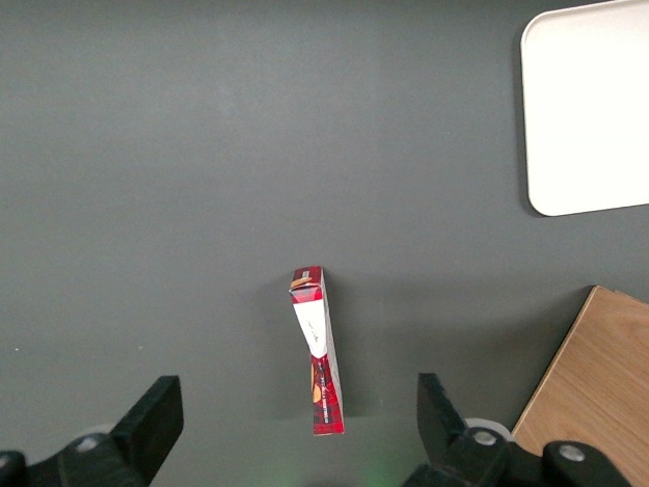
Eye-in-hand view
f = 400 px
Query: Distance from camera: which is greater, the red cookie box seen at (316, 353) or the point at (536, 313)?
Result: The point at (536, 313).
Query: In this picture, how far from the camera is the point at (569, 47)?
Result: 534 mm.
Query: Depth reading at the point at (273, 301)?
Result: 610 mm.
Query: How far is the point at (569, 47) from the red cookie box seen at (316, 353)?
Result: 522 mm.
